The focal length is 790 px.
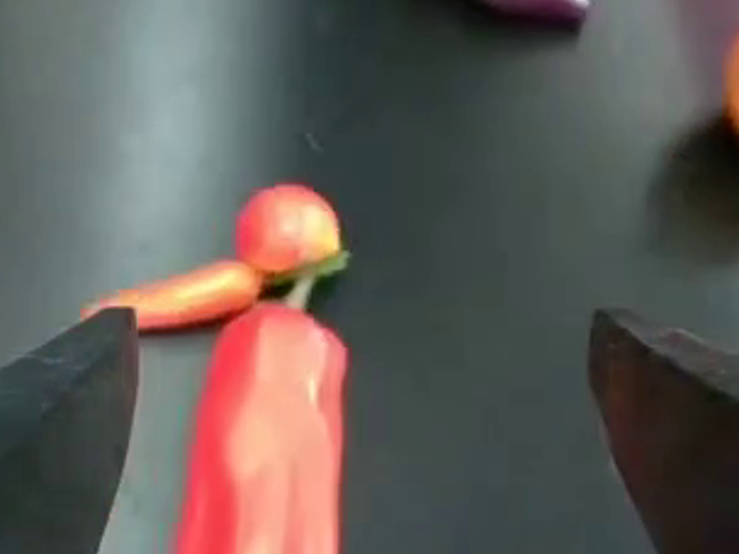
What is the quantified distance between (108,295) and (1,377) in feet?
0.57

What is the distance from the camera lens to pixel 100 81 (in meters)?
0.29

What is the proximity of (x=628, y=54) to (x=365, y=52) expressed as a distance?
120mm

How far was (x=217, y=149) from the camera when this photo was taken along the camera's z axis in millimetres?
287

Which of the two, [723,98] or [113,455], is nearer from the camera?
[113,455]

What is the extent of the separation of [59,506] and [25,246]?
19.4 cm

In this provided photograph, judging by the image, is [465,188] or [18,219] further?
[465,188]

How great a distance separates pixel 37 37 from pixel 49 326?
0.427 feet

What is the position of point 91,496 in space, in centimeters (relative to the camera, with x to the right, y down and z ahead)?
(-3.1, 2.5, 8.9)

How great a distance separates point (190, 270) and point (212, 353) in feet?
0.10

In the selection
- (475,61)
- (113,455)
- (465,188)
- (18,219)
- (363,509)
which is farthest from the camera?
(475,61)

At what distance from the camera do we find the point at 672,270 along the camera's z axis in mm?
295

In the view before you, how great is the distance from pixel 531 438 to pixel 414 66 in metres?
0.16

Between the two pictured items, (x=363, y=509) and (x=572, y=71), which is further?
(x=572, y=71)

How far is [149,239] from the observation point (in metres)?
0.26

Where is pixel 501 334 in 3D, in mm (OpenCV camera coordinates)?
(43, 18, 269)

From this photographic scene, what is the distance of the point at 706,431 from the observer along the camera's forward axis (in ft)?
0.28

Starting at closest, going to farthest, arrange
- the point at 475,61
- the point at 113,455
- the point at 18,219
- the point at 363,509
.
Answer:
the point at 113,455 → the point at 363,509 → the point at 18,219 → the point at 475,61

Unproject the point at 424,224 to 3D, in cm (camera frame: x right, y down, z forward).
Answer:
(1.9, -1.9, 28.6)

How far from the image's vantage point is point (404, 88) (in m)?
0.32

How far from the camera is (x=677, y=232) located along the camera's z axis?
1.003ft

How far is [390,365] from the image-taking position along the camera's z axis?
0.26 metres

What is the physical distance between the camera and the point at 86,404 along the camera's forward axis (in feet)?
0.28
